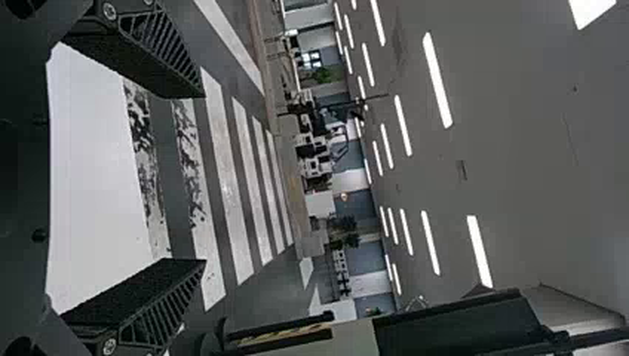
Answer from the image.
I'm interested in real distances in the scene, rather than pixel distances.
Query: how far away is point (497, 128) from point (209, 312)
Result: 2.96 m
Query: Roughly how far is point (316, 304) from point (456, 242) in the actual scene?
Result: 3.99 m
Query: Where along the depth axis is point (209, 312), counting from the camera?
Result: 2.41 m
Query: From where the camera stands, is point (83, 181) or point (476, 61) closer?
Result: point (83, 181)
